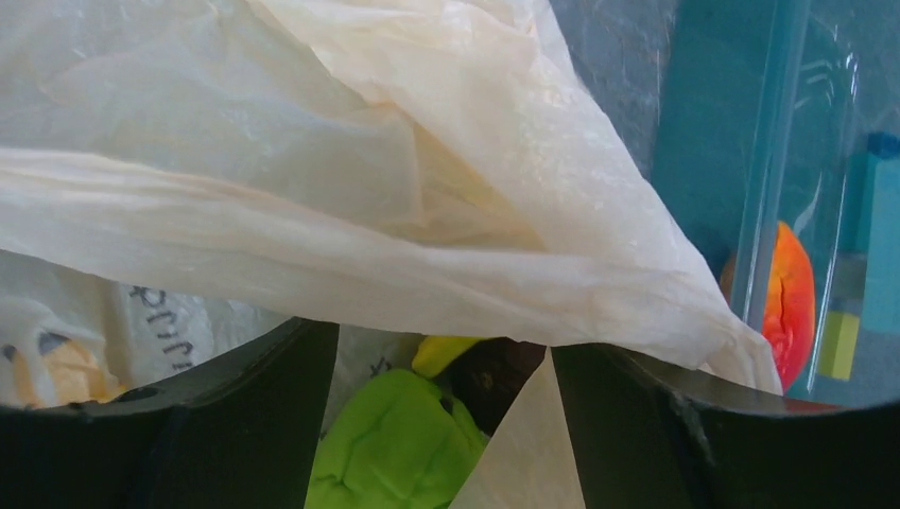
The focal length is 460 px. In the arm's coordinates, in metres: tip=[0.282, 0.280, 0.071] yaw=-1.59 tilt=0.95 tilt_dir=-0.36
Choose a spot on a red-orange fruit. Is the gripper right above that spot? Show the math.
Red-orange fruit: pixel (788, 302)
Going straight down, the gripper lands at: (444, 308)
Gap right in the picture ≈ 0.215 m
Gap up in the picture ≈ -0.009 m
Picture right, in the arm's axes = (cos(yaw), sin(yaw)) = (cos(-1.59), sin(-1.59)) = (-0.019, -1.000)
Picture up, in the arm's axes = (-sin(yaw), cos(yaw)) = (1.000, -0.019)
Move = gap right * picture right + gap up * picture up = 0.215 * (-0.019, -1.000) + (-0.009) * (1.000, -0.019) = (-0.013, -0.215) m
Goal = tip + move = (0.282, 0.280) + (-0.013, -0.215) = (0.269, 0.065) m
Length of the move = sqrt((-0.013)^2 + (-0.215)^2) = 0.215 m
Lined up (within 0.02 m)? 0.215 >= 0.02, so no
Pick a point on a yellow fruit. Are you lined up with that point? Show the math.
Yellow fruit: pixel (446, 353)
Going straight down, the gripper lands at: (444, 308)
Gap right in the picture ≈ 0.017 m
Gap up in the picture ≈ -0.024 m
Picture right, in the arm's axes = (cos(yaw), sin(yaw)) = (cos(-1.59), sin(-1.59)) = (-0.019, -1.000)
Picture up, in the arm's axes = (-sin(yaw), cos(yaw)) = (1.000, -0.019)
Move = gap right * picture right + gap up * picture up = 0.017 * (-0.019, -1.000) + (-0.024) * (1.000, -0.019) = (-0.024, -0.017) m
Goal = tip + move = (0.282, 0.280) + (-0.024, -0.017) = (0.258, 0.263) m
Length of the move = sqrt((-0.024)^2 + (-0.017)^2) = 0.029 m
Lined up (within 0.02 m)? 0.029 >= 0.02, so no
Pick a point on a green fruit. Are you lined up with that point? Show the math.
Green fruit: pixel (387, 435)
Going straight down, the gripper lands at: (444, 308)
Gap right in the picture ≈ -0.008 m
Gap up in the picture ≈ -0.053 m
Picture right, in the arm's axes = (cos(yaw), sin(yaw)) = (cos(-1.59), sin(-1.59)) = (-0.019, -1.000)
Picture up, in the arm's axes = (-sin(yaw), cos(yaw)) = (1.000, -0.019)
Move = gap right * picture right + gap up * picture up = -0.008 * (-0.019, -1.000) + (-0.053) * (1.000, -0.019) = (-0.053, 0.009) m
Goal = tip + move = (0.282, 0.280) + (-0.053, 0.009) = (0.229, 0.289) m
Length of the move = sqrt((-0.053)^2 + 0.009^2) = 0.054 m
Lined up (within 0.02 m)? 0.054 >= 0.02, so no
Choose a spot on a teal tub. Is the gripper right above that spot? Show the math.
Teal tub: pixel (722, 139)
Going straight down, the gripper lands at: (444, 308)
Gap right in the picture ≈ 0.222 m
Gap up in the picture ≈ 0.091 m
Picture right, in the arm's axes = (cos(yaw), sin(yaw)) = (cos(-1.59), sin(-1.59)) = (-0.019, -1.000)
Picture up, in the arm's axes = (-sin(yaw), cos(yaw)) = (1.000, -0.019)
Move = gap right * picture right + gap up * picture up = 0.222 * (-0.019, -1.000) + 0.091 * (1.000, -0.019) = (0.087, -0.224) m
Goal = tip + move = (0.282, 0.280) + (0.087, -0.224) = (0.369, 0.056) m
Length of the move = sqrt(0.087^2 + (-0.224)^2) = 0.240 m
Lined up (within 0.02 m)? 0.240 >= 0.02, so no
